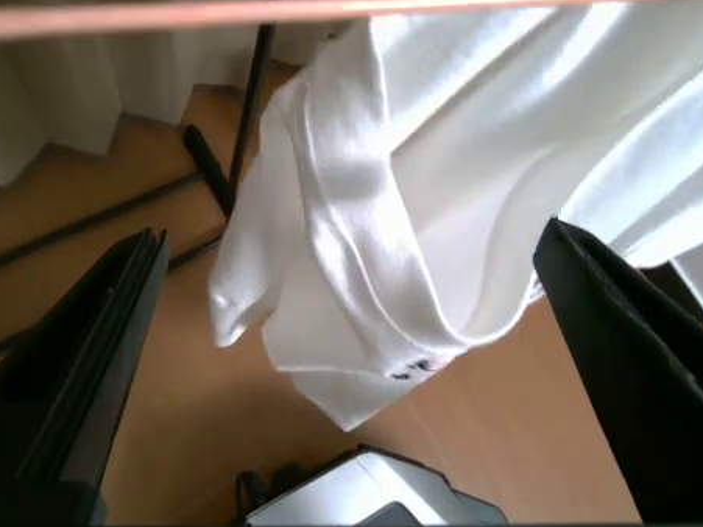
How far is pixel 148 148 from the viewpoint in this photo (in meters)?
1.149

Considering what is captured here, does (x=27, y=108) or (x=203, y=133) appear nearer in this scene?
(x=27, y=108)

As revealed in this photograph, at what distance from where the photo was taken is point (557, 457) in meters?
1.230

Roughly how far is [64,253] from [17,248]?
8.9 centimetres

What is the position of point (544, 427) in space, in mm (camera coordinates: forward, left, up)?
(1247, -461, -395)

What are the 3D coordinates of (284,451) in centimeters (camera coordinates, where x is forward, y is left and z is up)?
(104.4, 14.1, -39.2)

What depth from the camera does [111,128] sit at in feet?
3.506

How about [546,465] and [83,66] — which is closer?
[83,66]

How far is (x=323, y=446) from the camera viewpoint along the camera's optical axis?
1070 mm

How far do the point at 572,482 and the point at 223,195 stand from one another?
1059 millimetres

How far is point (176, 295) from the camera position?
1090 mm

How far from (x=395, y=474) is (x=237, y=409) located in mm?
363

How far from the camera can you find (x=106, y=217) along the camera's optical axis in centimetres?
106.9

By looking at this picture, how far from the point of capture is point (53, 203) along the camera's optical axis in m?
1.041

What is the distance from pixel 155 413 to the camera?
997 millimetres

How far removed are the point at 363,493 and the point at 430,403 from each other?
0.385 meters

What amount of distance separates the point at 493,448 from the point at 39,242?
110.3 centimetres

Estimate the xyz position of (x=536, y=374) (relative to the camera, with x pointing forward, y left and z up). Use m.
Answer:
(1.287, -0.456, -0.276)

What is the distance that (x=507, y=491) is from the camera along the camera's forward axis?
1.172 meters

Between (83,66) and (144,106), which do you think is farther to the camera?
(144,106)

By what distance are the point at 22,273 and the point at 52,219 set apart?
13.1cm
